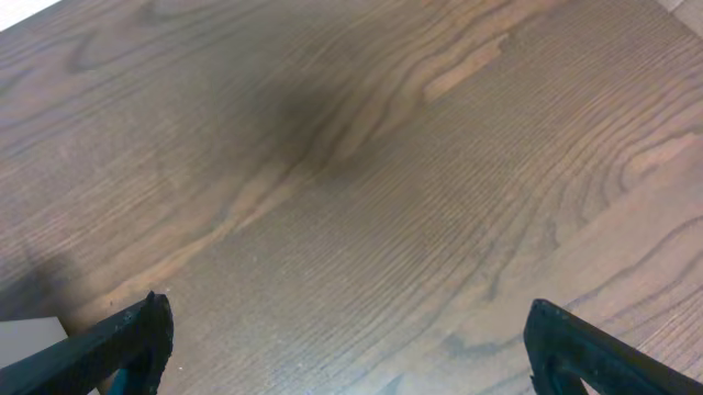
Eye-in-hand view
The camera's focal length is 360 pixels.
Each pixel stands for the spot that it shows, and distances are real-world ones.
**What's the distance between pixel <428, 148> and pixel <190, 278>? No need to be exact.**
~10 in

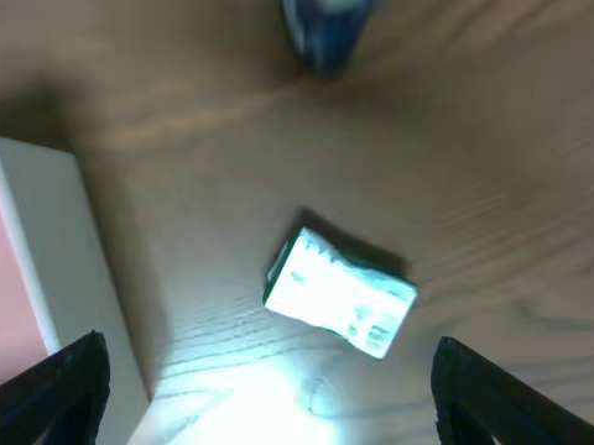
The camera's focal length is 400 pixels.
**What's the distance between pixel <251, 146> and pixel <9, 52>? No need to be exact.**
~7 in

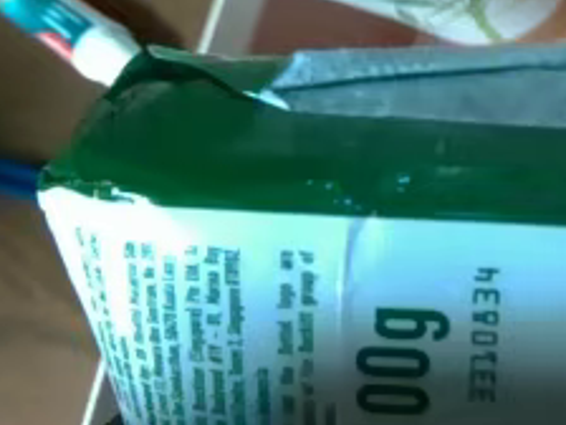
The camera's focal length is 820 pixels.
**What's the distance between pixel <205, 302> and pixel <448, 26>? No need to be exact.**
~5 in

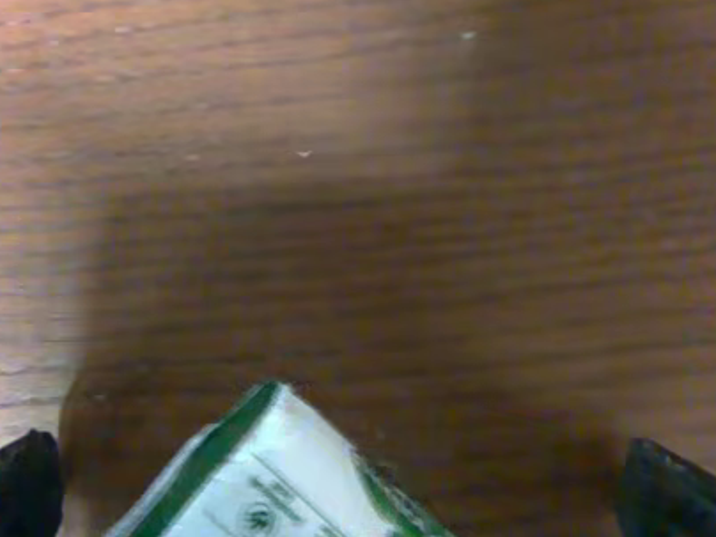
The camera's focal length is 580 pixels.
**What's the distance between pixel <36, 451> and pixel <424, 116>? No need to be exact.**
~3 in

